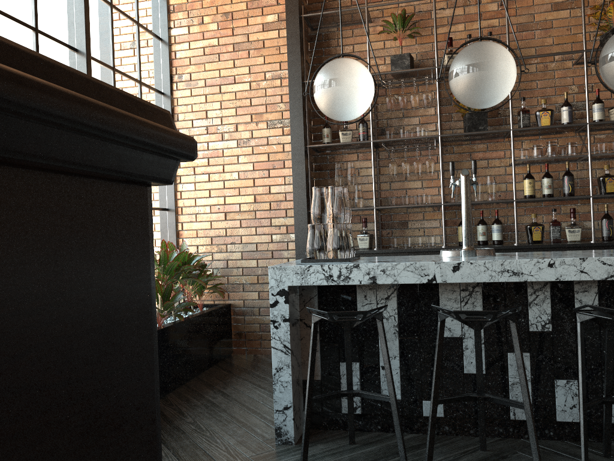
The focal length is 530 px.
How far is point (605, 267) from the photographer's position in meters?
2.33

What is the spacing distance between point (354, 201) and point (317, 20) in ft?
5.89

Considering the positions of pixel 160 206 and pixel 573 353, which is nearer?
pixel 573 353

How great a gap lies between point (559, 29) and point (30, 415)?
517 centimetres

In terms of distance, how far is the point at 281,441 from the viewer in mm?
2681

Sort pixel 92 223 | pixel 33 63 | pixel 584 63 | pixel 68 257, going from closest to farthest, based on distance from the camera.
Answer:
pixel 33 63 → pixel 68 257 → pixel 92 223 → pixel 584 63

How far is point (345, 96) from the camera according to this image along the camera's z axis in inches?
110

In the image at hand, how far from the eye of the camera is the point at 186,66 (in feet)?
16.1

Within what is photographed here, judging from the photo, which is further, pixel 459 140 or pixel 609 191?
pixel 459 140

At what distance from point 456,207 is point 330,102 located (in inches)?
90.4

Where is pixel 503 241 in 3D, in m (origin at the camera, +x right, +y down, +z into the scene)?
(1.73, 0.09, 4.66)

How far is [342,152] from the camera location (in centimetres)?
499

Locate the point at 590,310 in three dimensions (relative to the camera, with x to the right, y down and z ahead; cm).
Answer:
(136, 38, 255)

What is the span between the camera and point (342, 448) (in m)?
2.61

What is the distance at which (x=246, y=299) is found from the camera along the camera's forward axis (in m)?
4.79

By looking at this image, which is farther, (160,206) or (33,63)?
(160,206)

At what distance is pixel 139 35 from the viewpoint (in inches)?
179

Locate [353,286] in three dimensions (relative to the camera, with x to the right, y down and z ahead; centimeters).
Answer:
(24, 29, 280)

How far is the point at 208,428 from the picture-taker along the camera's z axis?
2.95 meters

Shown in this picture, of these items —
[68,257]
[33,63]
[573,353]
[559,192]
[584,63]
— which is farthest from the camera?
[559,192]

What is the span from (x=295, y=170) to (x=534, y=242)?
6.85ft

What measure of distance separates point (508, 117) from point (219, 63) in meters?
2.62

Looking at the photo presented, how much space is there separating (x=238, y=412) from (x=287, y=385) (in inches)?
27.4
